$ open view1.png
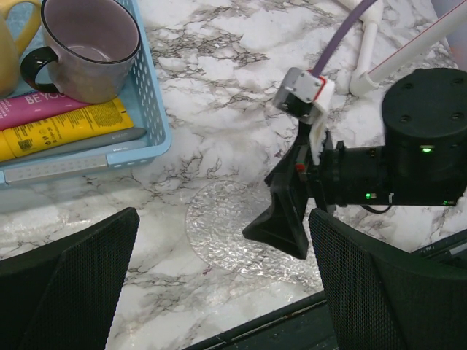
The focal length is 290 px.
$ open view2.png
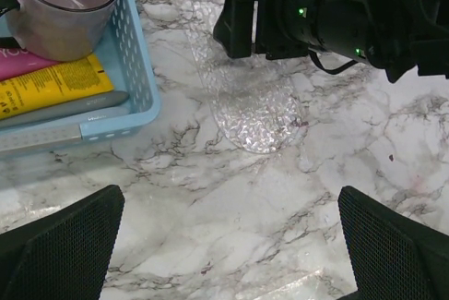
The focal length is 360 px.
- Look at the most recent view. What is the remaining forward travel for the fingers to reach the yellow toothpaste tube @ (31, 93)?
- 0.160 m.
